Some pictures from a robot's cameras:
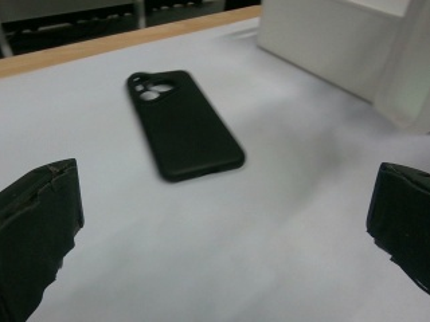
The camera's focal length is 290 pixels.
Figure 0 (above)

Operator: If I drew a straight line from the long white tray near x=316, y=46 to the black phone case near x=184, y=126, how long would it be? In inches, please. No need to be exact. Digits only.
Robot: 8
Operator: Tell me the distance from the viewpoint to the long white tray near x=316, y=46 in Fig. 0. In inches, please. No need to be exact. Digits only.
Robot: 14
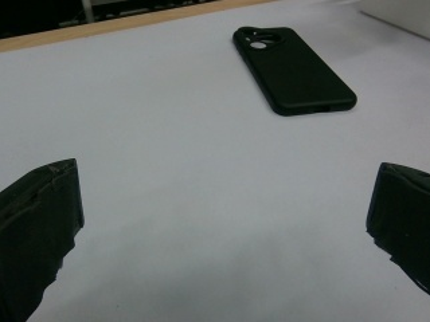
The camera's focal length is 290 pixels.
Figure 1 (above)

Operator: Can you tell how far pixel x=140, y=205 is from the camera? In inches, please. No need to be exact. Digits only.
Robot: 7
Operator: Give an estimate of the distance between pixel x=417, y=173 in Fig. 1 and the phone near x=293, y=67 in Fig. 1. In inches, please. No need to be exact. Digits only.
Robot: 9
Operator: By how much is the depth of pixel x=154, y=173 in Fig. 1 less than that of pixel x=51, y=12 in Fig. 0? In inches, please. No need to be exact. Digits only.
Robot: 48
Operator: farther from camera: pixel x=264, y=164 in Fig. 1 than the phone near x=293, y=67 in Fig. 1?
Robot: nope
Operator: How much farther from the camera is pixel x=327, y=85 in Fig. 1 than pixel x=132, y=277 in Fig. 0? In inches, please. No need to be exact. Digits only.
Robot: 4
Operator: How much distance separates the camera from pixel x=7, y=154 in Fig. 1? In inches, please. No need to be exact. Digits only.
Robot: 8
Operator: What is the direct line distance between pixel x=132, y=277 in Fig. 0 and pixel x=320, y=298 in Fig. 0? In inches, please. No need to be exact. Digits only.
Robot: 5
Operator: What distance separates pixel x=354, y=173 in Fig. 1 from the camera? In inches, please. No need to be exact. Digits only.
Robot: 8
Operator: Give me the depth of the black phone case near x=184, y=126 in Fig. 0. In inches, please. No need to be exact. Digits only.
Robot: 11
